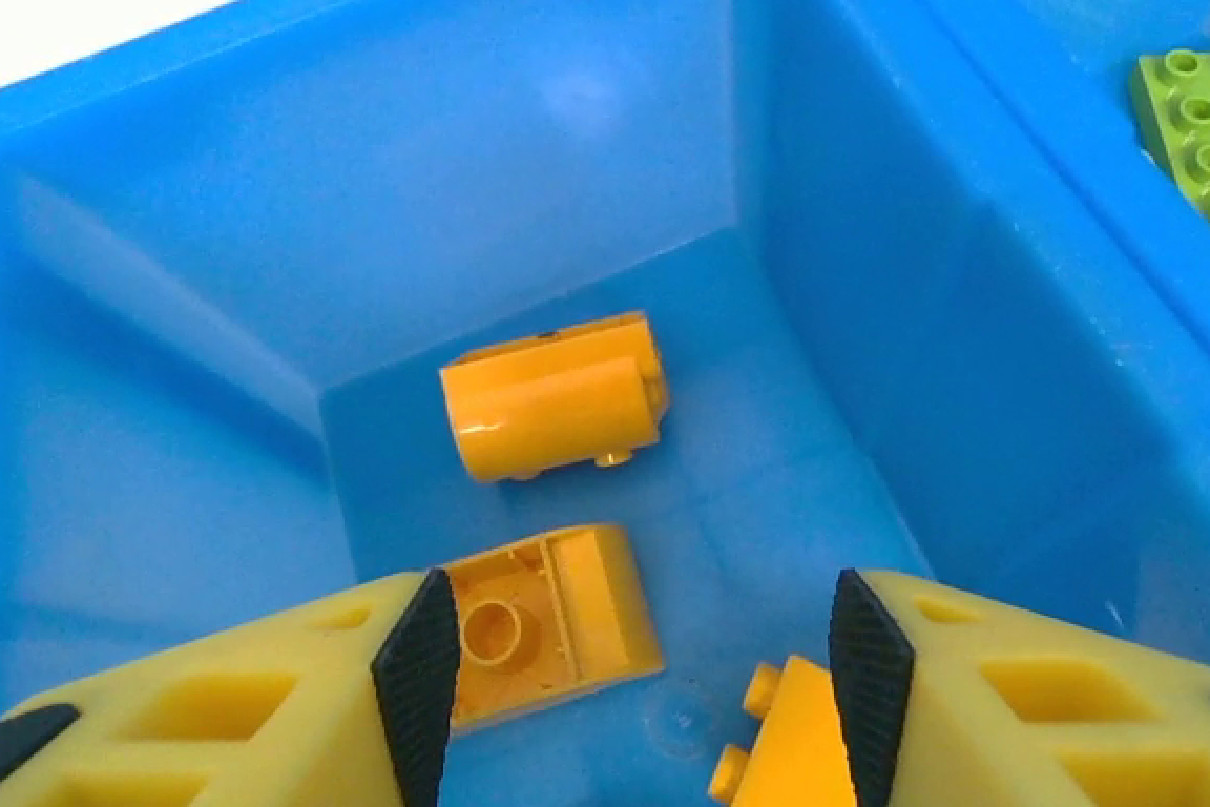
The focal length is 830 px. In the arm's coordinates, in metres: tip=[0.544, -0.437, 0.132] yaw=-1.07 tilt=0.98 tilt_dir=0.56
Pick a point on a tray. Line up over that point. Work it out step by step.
Tray: pixel (587, 118)
Spot straight below the gripper: (689, 692)
Offset right in the image: about -0.014 m
Offset up in the image: about 0.104 m
Image right, in the arm's axes = (cos(yaw), sin(yaw)) = (cos(-1.07), sin(-1.07)) = (0.480, -0.877)
Image up, in the arm's axes = (-sin(yaw), cos(yaw)) = (0.877, 0.480)
Move = offset right * image right + offset up * image up = -0.014 * (0.480, -0.877) + 0.104 * (0.877, 0.480) = (0.084, 0.062) m
Target = tip + move = (0.544, -0.437) + (0.084, 0.062) = (0.628, -0.375) m
Distance to move = sqrt(0.084^2 + 0.062^2) = 0.104 m
Already lined up (within 0.02 m)? 0.104 >= 0.02, so no
